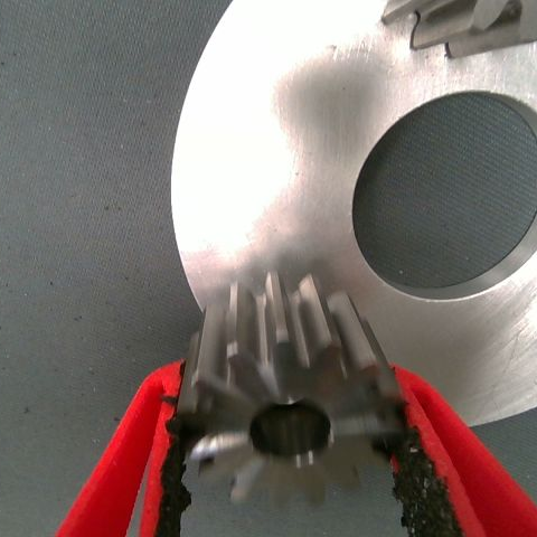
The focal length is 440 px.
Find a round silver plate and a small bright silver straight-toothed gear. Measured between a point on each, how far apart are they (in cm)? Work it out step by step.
Round silver plate: pixel (302, 84), depth: about 9.6 cm
Small bright silver straight-toothed gear: pixel (290, 397), depth: about 7.6 cm
Gap in the image plane: about 6.3 cm
Depth gap = 9.6 - 7.6 = 2.0 cm
Total distance = sqrt(gap in the image plane^2 + depth gap^2) = sqrt(6.3^2 + 2.0^2) = 6.6 cm
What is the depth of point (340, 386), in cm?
7.5
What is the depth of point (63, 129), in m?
0.106
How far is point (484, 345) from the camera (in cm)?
12.0
